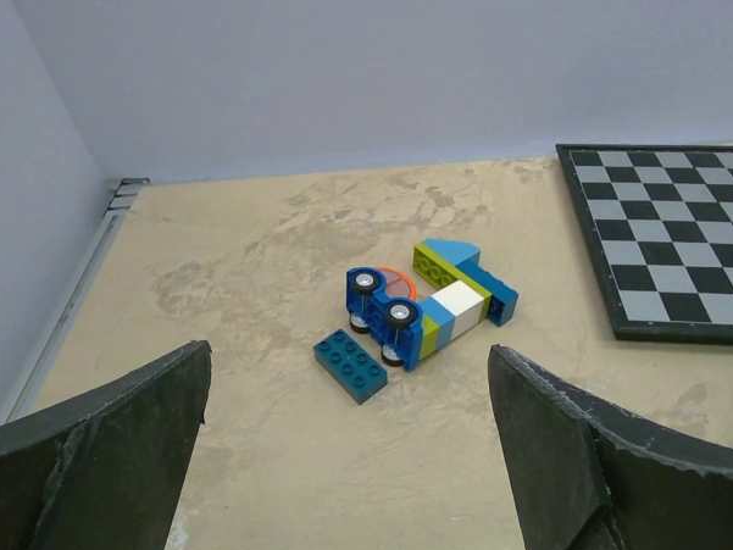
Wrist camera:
> Find the distance between pixel 15,435 and the camera. Give it in centimetres.
7.8
> Depth of pixel 360,68 from the viewer? Give it in centimetres.
59.1
> Depth-wise, which is further back, pixel 586,76 or pixel 382,357?
pixel 586,76
